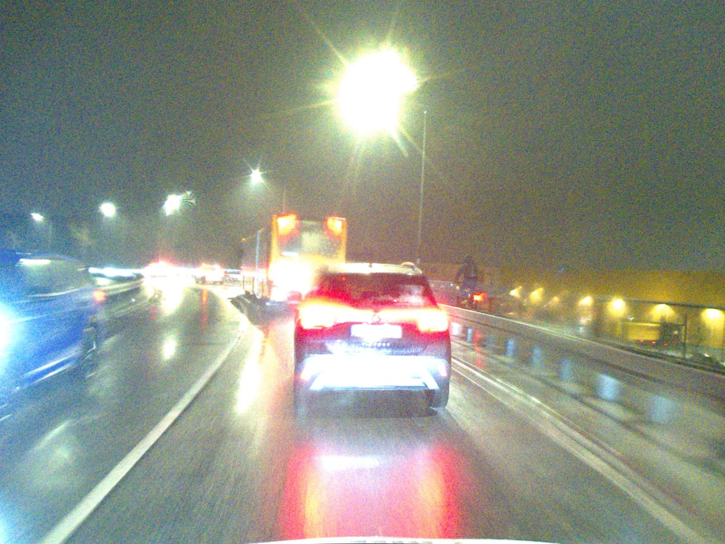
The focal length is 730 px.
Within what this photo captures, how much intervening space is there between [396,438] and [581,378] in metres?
3.83

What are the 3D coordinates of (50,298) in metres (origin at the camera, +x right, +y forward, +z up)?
(-3.38, 7.94, -0.28)

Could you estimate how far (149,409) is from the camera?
7.73 meters

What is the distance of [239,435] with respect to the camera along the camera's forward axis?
22.0 feet

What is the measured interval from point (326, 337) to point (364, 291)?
559 millimetres

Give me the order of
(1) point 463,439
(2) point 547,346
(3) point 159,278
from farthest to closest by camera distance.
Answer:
(3) point 159,278, (2) point 547,346, (1) point 463,439

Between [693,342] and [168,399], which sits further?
[693,342]

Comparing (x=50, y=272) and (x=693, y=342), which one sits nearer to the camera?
(x=50, y=272)

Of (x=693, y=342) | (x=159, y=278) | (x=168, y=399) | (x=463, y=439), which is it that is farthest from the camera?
(x=159, y=278)

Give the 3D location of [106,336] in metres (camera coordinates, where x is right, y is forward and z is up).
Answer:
(-3.49, 10.01, -0.83)

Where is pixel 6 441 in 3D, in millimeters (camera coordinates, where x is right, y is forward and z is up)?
(-3082, 6373, -1402)

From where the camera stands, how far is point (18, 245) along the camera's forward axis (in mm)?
8761

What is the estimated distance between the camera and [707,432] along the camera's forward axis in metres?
6.62

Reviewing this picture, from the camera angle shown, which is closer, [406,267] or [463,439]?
[463,439]

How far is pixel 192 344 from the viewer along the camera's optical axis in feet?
45.7

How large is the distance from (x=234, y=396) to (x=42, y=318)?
2.20m

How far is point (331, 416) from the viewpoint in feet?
22.8

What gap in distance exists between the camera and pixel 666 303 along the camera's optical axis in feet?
41.1

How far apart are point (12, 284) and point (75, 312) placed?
0.75 meters

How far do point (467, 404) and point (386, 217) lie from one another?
6.22 feet

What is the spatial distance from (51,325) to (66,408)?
90 centimetres

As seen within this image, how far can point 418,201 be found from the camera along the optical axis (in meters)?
7.08

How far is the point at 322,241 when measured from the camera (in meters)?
23.1
